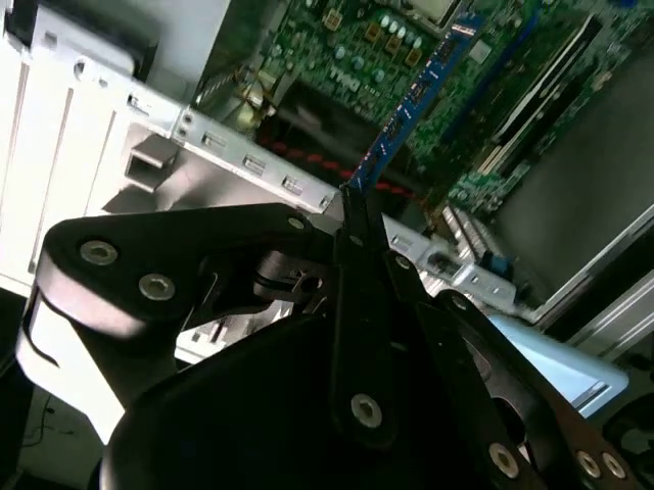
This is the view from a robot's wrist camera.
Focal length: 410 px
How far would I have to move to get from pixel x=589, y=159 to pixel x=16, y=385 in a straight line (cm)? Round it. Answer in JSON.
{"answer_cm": 201}
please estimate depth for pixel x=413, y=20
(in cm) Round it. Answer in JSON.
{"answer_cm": 30}
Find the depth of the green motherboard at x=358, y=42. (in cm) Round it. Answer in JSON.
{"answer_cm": 31}
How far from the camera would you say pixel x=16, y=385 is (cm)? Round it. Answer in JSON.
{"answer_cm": 158}
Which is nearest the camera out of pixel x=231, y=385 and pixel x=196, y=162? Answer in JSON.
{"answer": "pixel x=231, y=385"}
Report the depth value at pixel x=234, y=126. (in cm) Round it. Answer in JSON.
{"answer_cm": 25}
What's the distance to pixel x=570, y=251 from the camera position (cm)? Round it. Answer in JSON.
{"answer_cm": 28}
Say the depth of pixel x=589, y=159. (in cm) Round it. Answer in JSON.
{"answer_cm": 30}
